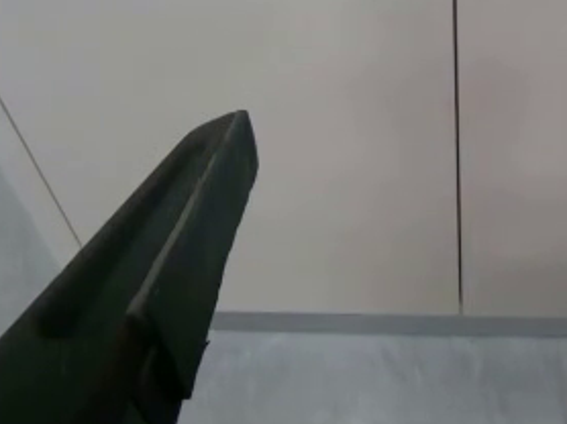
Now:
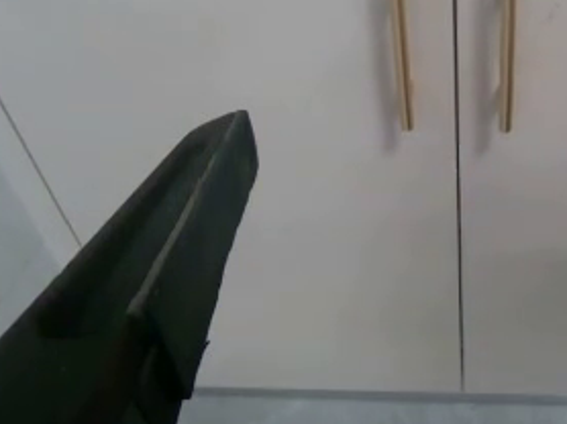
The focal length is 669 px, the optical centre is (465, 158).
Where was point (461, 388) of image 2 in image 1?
[460, 310]
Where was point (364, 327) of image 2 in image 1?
[347, 231]
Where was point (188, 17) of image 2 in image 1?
out of view
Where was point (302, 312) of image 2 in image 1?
[276, 212]
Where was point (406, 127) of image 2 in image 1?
out of view
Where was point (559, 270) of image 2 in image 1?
out of view
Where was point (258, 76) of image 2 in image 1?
out of view
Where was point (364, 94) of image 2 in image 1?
out of view
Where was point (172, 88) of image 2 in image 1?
out of view
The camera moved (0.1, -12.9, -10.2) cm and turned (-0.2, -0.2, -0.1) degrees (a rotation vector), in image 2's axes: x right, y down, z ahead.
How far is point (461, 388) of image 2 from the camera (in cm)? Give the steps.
Same point in image 1: (460, 310)
Lens distortion: small
Without the rotation = (460, 310) rotated by (0.2, 0.2, 0.1) degrees = (462, 308)
Parallax in y = 308 − 388 = -80 px
Pixels from centre = 308 − 158 = 150 px
Depth = (focal length × move down − pixels from centre × move ahead) / parallax = (669 × (-12.9) − 150 × (-10.2)) / (-80) = (-8630.1 − (-1530)) / (-80) = -7100.1 / (-80) = 88.8 cm
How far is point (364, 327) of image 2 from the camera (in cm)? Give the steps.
Same point in image 1: (347, 231)
Lens distortion: small
Without the rotation = (347, 231) rotated by (0.2, 0.2, 0.1) degrees = (349, 228)
Parallax in y = 228 − 327 = -99 px
Pixels from centre = 228 − 158 = 70 px
Depth = (focal length × move down − pixels from centre × move ahead) / parallax = (669 × (-12.9) − 70 × (-10.2)) / (-99) = (-8630.1 − (-714)) / (-99) = -7916.1 / (-99) = 80.0 cm
